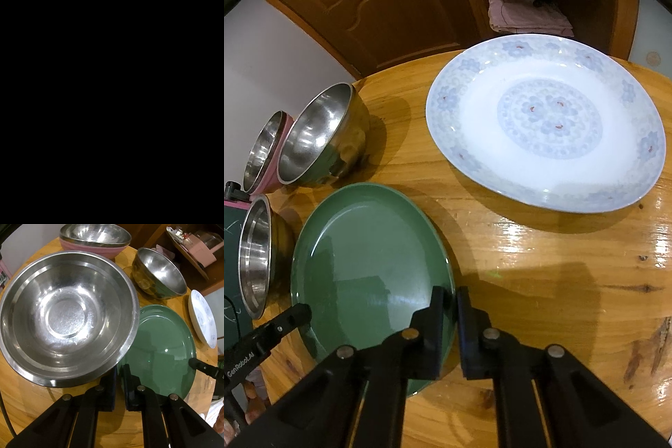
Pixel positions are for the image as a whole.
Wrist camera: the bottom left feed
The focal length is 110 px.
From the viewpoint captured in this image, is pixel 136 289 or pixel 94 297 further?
pixel 136 289

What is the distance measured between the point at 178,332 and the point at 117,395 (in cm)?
14.3

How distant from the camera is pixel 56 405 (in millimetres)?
53

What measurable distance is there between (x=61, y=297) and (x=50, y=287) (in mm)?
21

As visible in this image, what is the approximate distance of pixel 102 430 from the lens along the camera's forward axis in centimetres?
9.4

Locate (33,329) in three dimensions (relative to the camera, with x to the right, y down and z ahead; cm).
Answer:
(-8.4, -0.8, 8.9)

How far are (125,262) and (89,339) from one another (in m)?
0.169

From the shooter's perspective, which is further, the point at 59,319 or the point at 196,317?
the point at 196,317

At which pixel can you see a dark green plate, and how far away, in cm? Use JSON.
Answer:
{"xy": [158, 344], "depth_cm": 13.9}

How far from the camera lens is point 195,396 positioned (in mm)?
158

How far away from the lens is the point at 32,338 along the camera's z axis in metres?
0.086

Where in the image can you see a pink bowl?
(91, 249)

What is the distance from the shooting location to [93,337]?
11.3 cm

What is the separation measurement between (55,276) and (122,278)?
79 millimetres

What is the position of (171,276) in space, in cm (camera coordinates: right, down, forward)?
(11.2, -11.5, 15.6)

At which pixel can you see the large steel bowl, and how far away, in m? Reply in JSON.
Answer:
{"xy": [66, 317], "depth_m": 0.110}

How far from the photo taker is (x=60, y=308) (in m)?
0.109

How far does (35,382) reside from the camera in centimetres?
4.8

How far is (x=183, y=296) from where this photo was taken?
0.709 feet

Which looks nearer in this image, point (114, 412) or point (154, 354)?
point (114, 412)

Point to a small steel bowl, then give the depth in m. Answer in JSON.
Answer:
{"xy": [159, 274], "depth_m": 0.162}
